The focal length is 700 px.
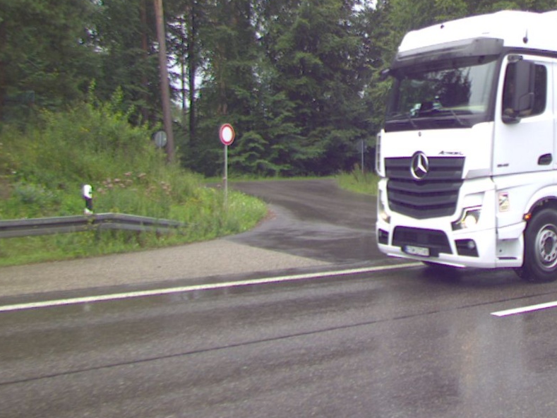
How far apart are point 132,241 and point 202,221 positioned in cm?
279

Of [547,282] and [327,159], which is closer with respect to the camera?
[547,282]

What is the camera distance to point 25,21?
1603 centimetres

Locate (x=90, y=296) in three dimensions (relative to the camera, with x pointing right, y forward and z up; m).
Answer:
(-2.21, 9.15, -1.01)

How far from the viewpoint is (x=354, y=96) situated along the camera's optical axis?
60079mm

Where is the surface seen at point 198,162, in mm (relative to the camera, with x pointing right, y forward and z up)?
(-6224, 58720, 3654)

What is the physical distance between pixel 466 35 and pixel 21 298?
659 centimetres

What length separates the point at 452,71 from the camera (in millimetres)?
11330

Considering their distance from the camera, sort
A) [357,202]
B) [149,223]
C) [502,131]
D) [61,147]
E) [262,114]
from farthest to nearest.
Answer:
[262,114], [357,202], [61,147], [149,223], [502,131]

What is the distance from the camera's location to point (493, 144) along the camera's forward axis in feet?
29.0

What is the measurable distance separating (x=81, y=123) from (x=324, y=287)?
14.2 m

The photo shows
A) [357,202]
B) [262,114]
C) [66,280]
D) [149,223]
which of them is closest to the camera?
[66,280]

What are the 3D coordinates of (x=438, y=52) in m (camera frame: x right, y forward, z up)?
(2.37, 10.06, 2.23)

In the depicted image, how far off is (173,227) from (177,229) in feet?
0.62

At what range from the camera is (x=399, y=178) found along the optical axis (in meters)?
10.7

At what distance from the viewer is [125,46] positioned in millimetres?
64673

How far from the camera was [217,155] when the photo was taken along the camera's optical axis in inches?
2307

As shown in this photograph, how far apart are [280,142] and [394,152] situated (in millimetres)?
44825

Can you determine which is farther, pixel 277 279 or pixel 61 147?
pixel 61 147

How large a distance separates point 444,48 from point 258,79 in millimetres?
46481

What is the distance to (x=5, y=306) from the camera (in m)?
8.71

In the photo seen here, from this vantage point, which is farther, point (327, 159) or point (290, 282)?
point (327, 159)

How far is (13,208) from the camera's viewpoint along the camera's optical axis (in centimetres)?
1560
